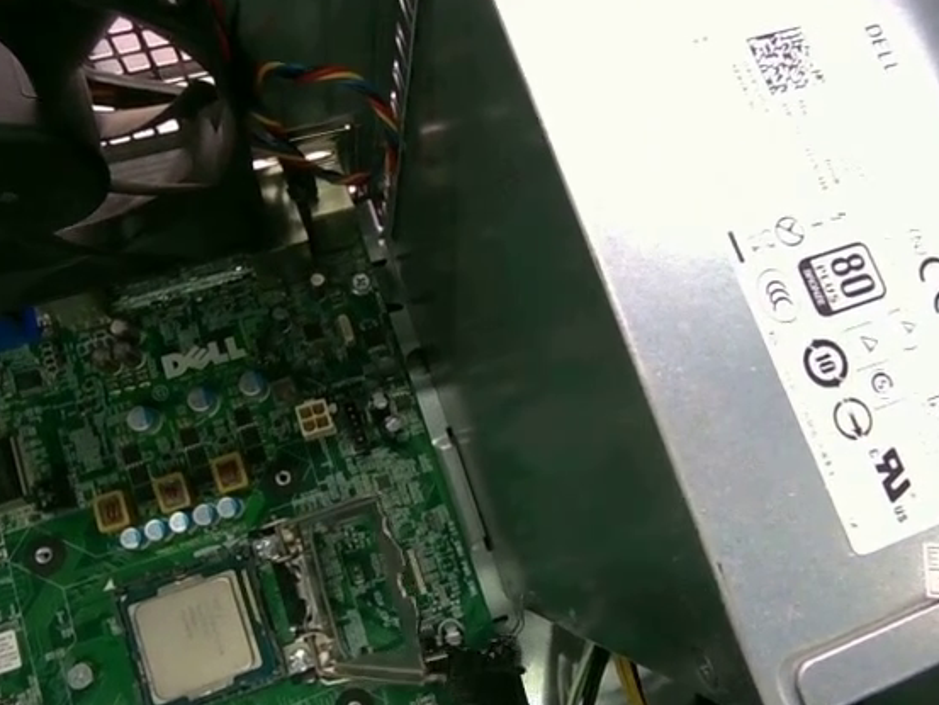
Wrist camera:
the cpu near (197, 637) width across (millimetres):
32
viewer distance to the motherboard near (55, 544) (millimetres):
206
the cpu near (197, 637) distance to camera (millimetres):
200
